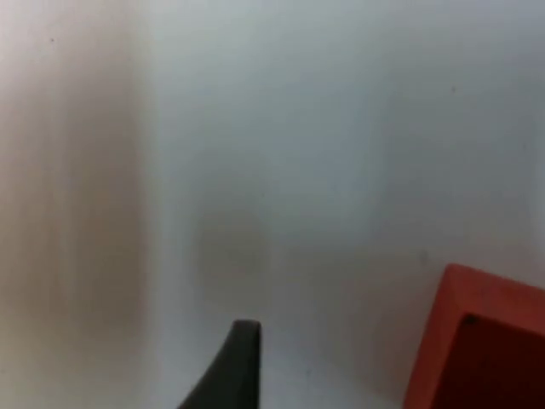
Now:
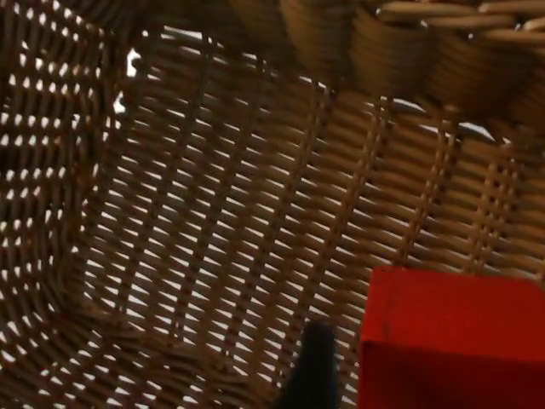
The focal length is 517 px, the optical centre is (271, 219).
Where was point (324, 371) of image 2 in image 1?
on the gripper
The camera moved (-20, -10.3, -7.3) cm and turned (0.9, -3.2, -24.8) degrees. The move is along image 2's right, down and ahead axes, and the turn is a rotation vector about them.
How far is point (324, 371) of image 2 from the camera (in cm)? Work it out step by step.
Same point in image 1: it moves with the camera, so can't triangulate
Estimated depth ≈ 9.4 cm
